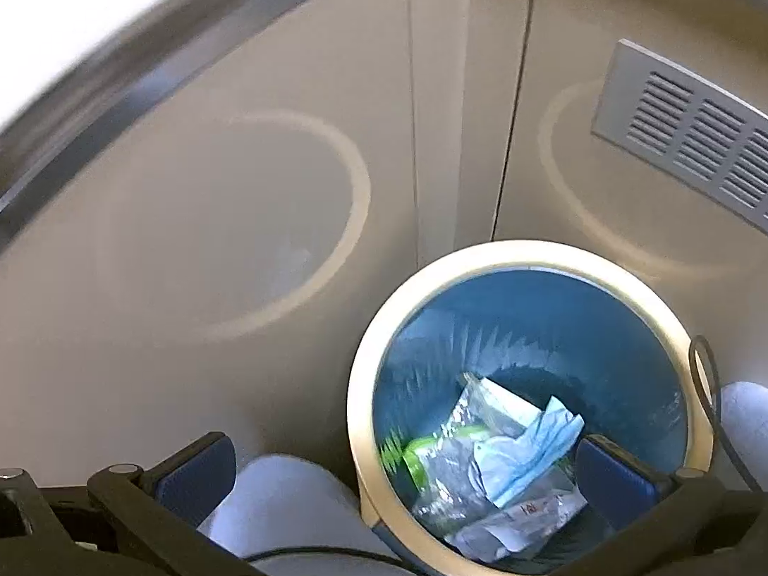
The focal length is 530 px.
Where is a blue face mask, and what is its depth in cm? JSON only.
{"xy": [538, 448], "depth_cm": 52.9}
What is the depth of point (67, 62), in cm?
11.2
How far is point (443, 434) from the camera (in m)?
0.56
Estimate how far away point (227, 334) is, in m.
0.28
